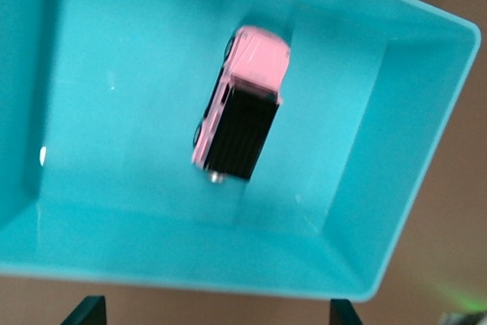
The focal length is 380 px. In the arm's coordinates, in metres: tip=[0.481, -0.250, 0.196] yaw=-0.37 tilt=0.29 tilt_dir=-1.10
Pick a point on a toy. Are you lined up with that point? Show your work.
Toy: pixel (241, 109)
Where the gripper would land: (184, 167)
Gap right in the image ~ 0.045 m
Gap up in the image ~ 0.058 m
Image right, in the arm's axes = (cos(yaw), sin(yaw)) = (cos(-0.37), sin(-0.37)) = (0.932, -0.362)
Image up, in the arm's axes = (-sin(yaw), cos(yaw)) = (0.362, 0.932)
Move = gap right * image right + gap up * image up = 0.045 * (0.932, -0.362) + 0.058 * (0.362, 0.932) = (0.063, 0.038) m
Goal = tip + move = (0.481, -0.250) + (0.063, 0.038) = (0.544, -0.212) m
Distance to move = sqrt(0.063**2 + 0.038**2) = 0.074 m
Lined up (within 0.02 m)? 0.074 >= 0.02, so no
